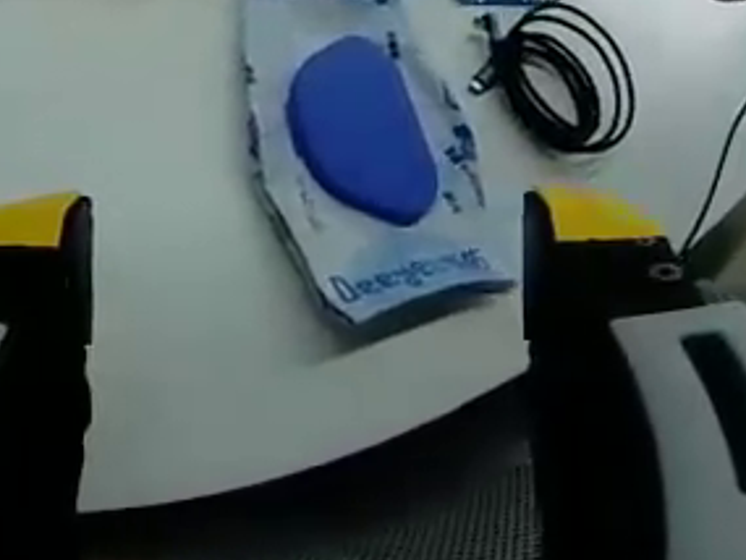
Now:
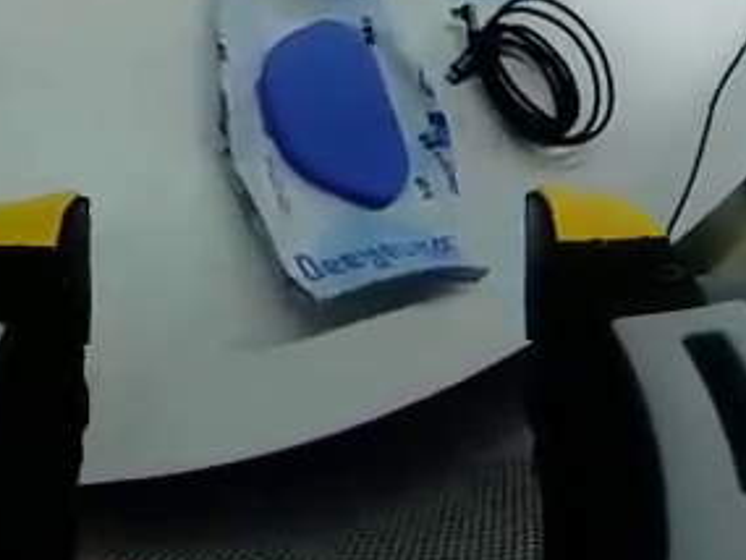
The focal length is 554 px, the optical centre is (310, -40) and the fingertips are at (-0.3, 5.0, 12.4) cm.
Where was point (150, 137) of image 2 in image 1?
[179, 161]
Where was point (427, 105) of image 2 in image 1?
[453, 119]
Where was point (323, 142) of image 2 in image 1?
[352, 160]
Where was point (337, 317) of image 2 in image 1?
[371, 334]
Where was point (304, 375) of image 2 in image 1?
[338, 391]
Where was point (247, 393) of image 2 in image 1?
[283, 411]
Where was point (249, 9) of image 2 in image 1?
[275, 28]
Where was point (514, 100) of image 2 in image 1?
[536, 109]
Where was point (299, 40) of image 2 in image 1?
[326, 58]
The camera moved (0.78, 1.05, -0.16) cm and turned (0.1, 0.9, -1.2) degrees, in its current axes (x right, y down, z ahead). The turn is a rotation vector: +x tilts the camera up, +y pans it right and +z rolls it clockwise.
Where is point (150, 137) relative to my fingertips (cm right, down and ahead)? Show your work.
Same point in image 1: (179, 161)
Lens distortion: too large to triangulate
Depth ≈ 23.5 cm
Right of the camera ≈ -7.3 cm
Down from the camera ≈ 8.0 cm
Offset = (right, down, depth) − fingertips = (-7.3, 8.0, 23.5) − (-0.3, 5.0, 12.4) = (-7.0, 3.0, 11.1) cm
Between the fingers? no
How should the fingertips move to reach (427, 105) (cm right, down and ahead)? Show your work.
Same point in image 1: (453, 119)
Lens distortion: too large to triangulate
Depth ≈ 30.3 cm
Right of the camera ≈ 6.7 cm
Down from the camera ≈ 8.3 cm
Offset = (right, down, depth) − fingertips = (6.7, 8.3, 30.3) − (-0.3, 5.0, 12.4) = (7.0, 3.3, 17.9) cm
Between the fingers? no
